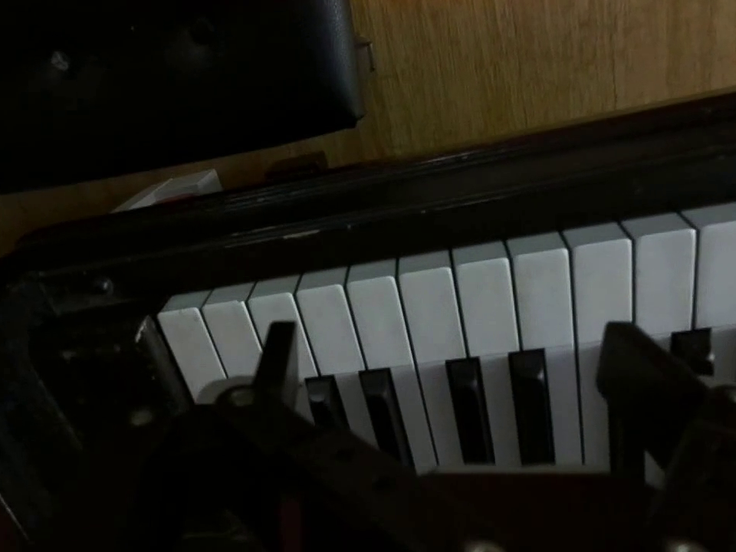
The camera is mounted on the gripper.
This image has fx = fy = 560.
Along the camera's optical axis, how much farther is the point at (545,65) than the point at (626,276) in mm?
661 mm
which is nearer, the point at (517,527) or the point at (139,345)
The point at (517,527)
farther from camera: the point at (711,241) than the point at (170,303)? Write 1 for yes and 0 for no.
0
